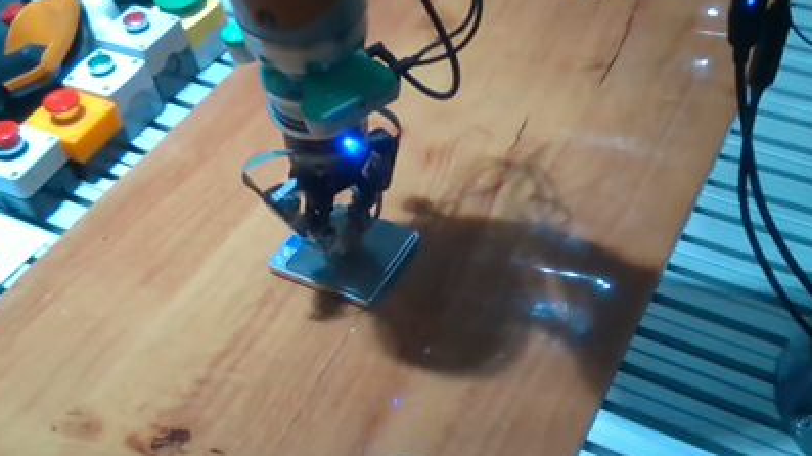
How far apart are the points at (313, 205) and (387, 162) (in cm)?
8.2
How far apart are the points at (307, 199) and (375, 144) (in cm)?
8.4
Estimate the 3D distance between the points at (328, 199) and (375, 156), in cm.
6.6
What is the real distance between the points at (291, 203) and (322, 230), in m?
0.052
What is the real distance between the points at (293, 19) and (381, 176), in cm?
25.8
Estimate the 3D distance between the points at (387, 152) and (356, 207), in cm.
7.9
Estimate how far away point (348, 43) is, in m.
0.734
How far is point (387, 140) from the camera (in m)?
0.904
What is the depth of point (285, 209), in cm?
85.5
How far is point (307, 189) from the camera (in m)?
0.861
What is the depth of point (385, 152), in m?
0.905
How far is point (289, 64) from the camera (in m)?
0.726
